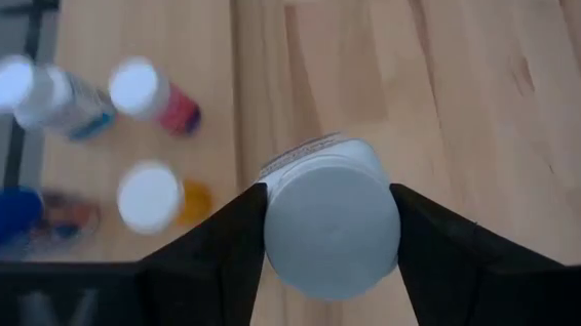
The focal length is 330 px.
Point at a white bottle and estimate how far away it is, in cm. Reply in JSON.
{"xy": [36, 91], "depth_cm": 24.7}
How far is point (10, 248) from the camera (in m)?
0.225
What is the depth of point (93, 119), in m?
0.298
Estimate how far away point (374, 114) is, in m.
0.328
